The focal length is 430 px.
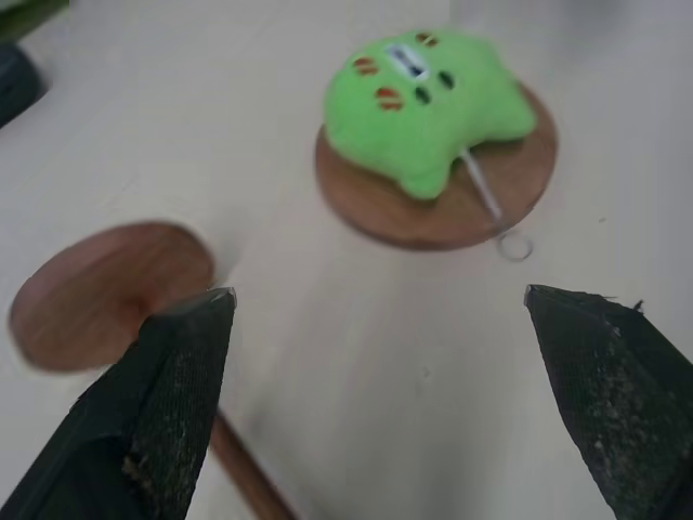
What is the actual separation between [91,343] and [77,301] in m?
0.021

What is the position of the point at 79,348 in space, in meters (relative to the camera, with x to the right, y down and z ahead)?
(-0.113, 0.037, 0.179)

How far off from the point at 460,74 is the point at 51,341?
0.220m

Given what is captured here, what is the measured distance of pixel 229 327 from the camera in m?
0.103

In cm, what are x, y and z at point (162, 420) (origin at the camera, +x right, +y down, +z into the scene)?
(-2.8, 2.5, 6.6)

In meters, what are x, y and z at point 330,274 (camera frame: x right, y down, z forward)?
(-0.008, 0.007, 0.229)

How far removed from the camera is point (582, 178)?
229mm

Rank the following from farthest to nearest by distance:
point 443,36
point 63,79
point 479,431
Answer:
1. point 63,79
2. point 443,36
3. point 479,431

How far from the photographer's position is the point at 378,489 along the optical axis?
7.04 inches

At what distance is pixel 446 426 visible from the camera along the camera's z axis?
0.608ft

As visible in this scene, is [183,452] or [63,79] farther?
[63,79]

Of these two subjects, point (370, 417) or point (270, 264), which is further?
point (270, 264)

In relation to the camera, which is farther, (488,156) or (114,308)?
(488,156)

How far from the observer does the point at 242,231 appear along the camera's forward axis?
252 millimetres

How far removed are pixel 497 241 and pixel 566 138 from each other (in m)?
0.079

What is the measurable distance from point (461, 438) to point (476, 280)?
7.6 cm

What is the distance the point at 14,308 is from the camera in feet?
0.547

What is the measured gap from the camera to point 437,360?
0.654 feet

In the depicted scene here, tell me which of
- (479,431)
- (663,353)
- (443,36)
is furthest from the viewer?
(443,36)

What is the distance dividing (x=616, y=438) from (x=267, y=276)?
0.616 ft

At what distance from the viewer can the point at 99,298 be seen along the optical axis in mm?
177

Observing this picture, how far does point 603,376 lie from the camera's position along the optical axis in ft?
0.241

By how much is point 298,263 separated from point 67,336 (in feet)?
0.367
